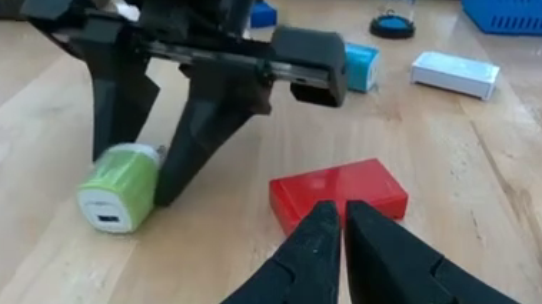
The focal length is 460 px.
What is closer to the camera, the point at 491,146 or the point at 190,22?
the point at 190,22

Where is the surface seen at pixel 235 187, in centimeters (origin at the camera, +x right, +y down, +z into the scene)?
(-1.9, 1.9, 25.6)

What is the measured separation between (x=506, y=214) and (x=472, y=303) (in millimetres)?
198

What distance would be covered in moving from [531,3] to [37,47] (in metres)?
0.460

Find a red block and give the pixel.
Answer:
(336, 193)

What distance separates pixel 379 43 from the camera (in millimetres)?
432

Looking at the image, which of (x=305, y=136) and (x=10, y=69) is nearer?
(x=305, y=136)

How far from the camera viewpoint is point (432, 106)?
330 mm

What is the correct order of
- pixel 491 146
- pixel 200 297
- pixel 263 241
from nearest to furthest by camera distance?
pixel 200 297
pixel 263 241
pixel 491 146

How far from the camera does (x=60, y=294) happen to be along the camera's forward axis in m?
0.199

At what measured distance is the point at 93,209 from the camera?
8.63 inches

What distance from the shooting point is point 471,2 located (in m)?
0.472

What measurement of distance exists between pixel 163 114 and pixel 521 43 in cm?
34.3

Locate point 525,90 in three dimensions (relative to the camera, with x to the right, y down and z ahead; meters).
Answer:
(0.198, -0.048, 0.348)

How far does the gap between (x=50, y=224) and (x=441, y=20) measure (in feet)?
1.396

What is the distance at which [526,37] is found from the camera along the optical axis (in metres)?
0.442

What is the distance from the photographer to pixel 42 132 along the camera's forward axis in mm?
304

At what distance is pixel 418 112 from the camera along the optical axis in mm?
322
